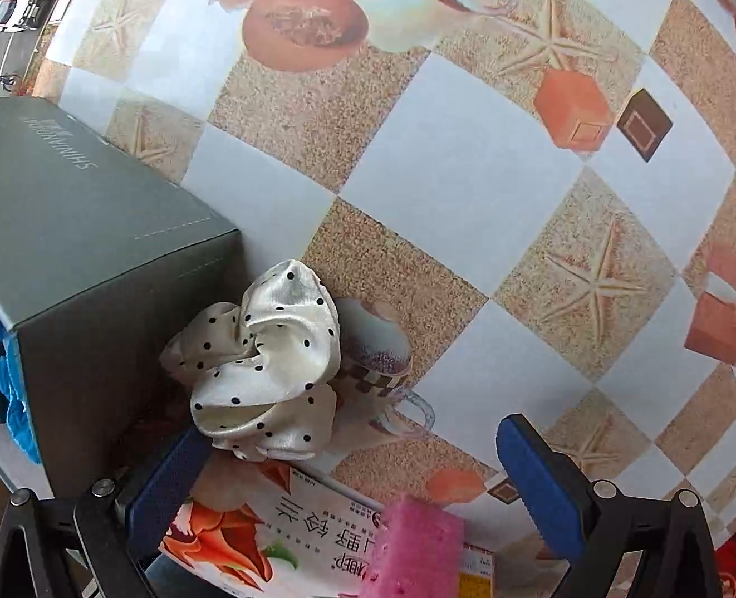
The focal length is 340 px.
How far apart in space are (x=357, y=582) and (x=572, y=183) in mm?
193

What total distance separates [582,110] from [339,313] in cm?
12.2

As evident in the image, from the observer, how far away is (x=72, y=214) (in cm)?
7.2

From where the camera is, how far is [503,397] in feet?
0.44

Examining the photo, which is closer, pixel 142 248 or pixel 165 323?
pixel 142 248

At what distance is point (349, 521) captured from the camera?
15.4 cm

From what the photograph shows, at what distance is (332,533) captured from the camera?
0.14 metres

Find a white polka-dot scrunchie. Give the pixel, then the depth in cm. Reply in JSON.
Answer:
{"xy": [265, 364], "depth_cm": 10.4}

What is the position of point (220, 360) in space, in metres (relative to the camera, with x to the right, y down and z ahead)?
(-0.051, 0.021, 0.110)

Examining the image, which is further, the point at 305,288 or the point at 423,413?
the point at 423,413

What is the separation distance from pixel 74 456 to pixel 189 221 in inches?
3.86

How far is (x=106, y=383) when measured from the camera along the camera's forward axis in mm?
86

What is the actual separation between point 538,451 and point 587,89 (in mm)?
123

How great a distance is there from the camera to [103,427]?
0.10m

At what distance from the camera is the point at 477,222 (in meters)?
0.11

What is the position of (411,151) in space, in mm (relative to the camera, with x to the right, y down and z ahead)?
(15, -51, 109)

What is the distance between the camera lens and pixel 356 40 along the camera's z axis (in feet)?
0.32

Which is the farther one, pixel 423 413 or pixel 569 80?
pixel 423 413

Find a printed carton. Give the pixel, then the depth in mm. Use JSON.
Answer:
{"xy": [259, 542], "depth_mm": 120}
